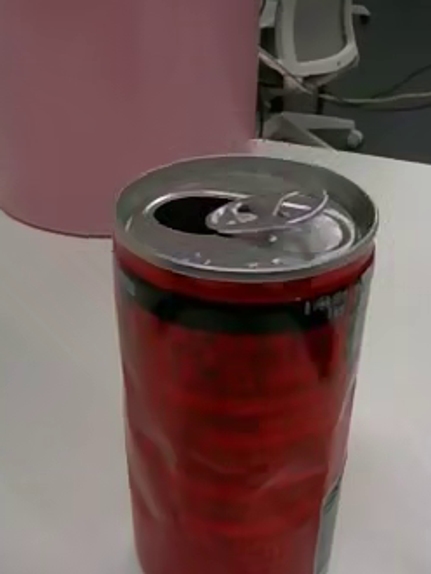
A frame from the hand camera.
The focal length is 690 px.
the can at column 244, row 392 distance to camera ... 0.127 m
